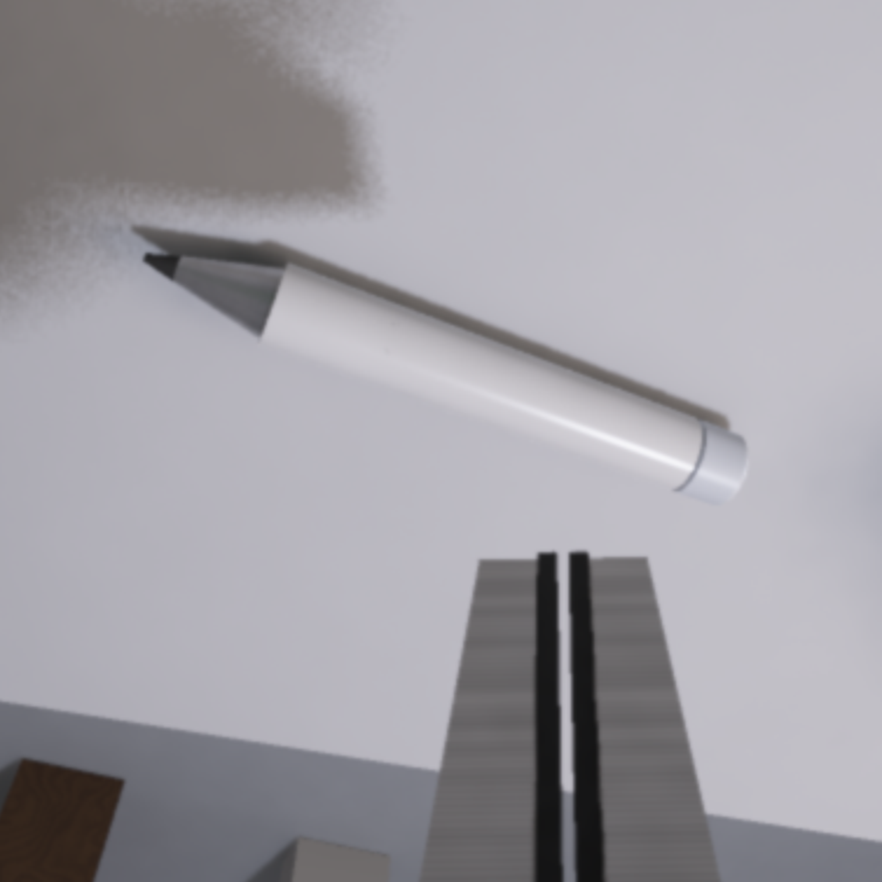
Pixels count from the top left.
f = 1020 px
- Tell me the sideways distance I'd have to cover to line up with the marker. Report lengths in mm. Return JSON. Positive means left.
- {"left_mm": 14}
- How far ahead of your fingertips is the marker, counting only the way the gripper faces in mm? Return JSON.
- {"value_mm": 60}
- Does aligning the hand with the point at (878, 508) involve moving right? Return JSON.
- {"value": true}
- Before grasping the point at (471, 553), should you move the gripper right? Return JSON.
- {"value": false}
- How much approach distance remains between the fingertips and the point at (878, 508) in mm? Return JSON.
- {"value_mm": 75}
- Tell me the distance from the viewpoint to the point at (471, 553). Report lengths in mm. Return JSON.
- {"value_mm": 199}
